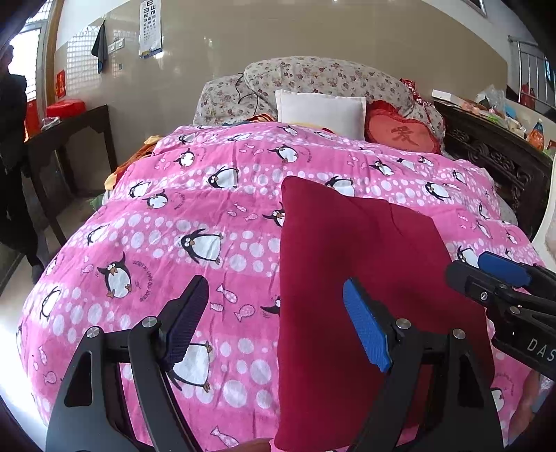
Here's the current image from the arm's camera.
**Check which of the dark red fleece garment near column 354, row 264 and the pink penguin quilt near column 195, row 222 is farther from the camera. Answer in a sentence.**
When the dark red fleece garment near column 354, row 264 and the pink penguin quilt near column 195, row 222 are compared by camera distance, the farther is the pink penguin quilt.

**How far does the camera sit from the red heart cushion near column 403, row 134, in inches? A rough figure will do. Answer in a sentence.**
From the viewpoint of this photo, the red heart cushion near column 403, row 134 is 30 inches away.

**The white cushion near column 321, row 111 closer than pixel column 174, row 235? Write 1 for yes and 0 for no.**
0

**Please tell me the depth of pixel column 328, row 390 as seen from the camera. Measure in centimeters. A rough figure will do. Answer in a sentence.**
Looking through the camera, pixel column 328, row 390 is about 10 centimeters away.

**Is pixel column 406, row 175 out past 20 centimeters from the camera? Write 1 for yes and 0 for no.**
1

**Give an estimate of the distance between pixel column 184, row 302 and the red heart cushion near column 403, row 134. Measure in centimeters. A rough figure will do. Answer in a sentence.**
The 3D distance between pixel column 184, row 302 and the red heart cushion near column 403, row 134 comes to 103 centimeters.

